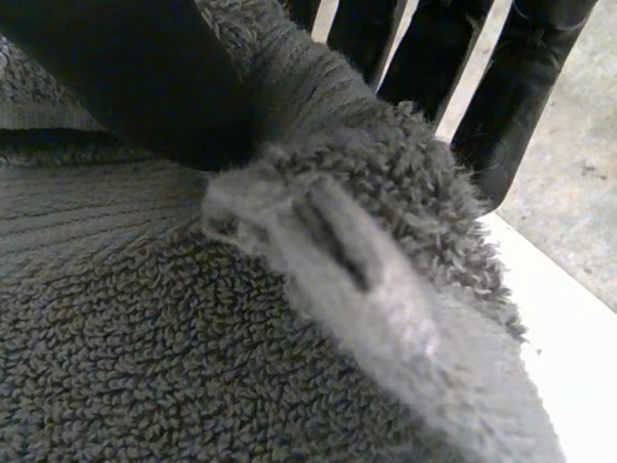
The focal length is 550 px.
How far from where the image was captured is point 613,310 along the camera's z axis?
64.6 cm

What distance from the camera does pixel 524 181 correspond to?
2.098 ft

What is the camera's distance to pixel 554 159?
2.038 ft

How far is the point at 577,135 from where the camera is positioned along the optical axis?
60.6cm

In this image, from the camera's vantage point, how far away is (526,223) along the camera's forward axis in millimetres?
652

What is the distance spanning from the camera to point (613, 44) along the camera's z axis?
0.568 m

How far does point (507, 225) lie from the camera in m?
0.640
